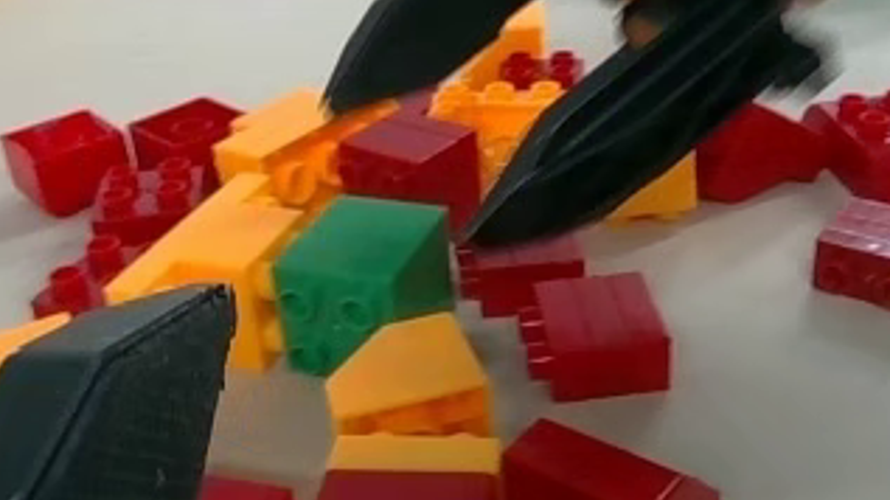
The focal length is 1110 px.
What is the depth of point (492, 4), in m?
0.277
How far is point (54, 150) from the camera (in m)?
0.357
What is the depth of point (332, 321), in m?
0.269
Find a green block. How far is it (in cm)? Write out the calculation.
Pixel: (369, 268)
Opposite edges: (279, 292), (449, 273)
Size in pixels = sqrt((449 - 279)**2 + (292 - 273)**2) = 171 px
True size ~ 4.4 cm
Depth = focal length * true size / size in pixels = 1110 * 4.4 / 171 = 28.6 cm
